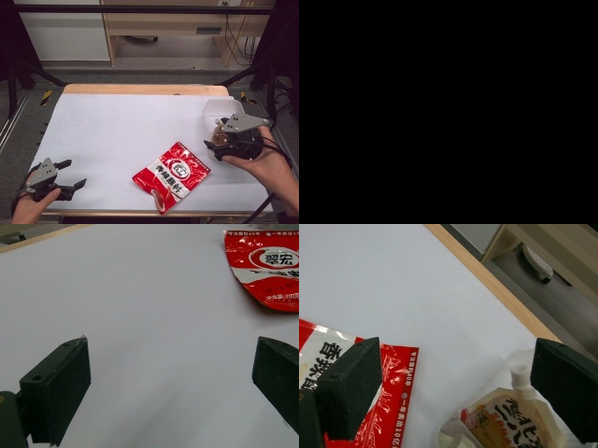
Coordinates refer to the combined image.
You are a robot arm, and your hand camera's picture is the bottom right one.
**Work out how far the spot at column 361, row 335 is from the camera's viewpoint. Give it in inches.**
about 12.4 in

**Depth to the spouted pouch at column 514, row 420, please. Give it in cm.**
about 21.2 cm

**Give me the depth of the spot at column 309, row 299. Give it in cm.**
about 31.5 cm

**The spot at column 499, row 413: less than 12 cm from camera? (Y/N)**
N

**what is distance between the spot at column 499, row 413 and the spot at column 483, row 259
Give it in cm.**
about 156.6 cm

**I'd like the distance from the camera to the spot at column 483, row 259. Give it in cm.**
about 161.2 cm

